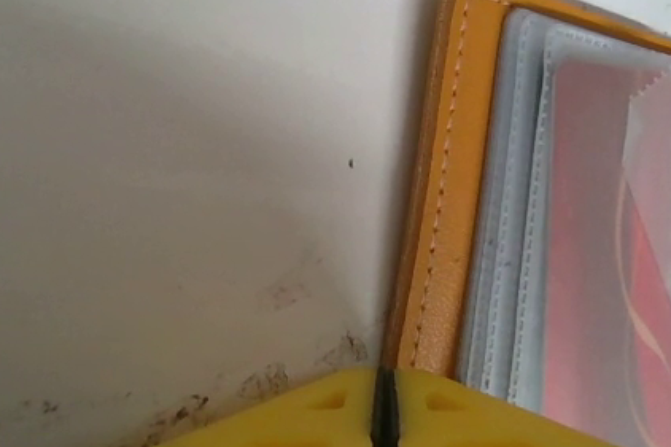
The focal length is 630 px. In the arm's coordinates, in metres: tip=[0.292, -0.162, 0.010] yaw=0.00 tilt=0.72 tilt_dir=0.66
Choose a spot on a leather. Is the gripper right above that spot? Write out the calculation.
Leather: at (428, 307)
Spot straight below the gripper: (377, 392)
Gap right in the image: about 0.005 m
Gap up in the image: about 0.014 m
Image right, in the arm's axes = (cos(yaw), sin(yaw)) = (cos(0.00), sin(0.00)) = (1.000, 0.000)
Image up, in the arm's axes = (-sin(yaw), cos(yaw)) = (0.000, 1.000)
Move = gap right * image right + gap up * image up = 0.005 * (1.000, 0.000) + 0.014 * (0.000, 1.000) = (0.005, 0.014) m
Target = tip + move = (0.292, -0.162) + (0.005, 0.014) = (0.297, -0.148) m
Length of the move = sqrt(0.005^2 + 0.014^2) = 0.015 m
Lined up (within 0.02 m)? 0.015 < 0.02, so yes
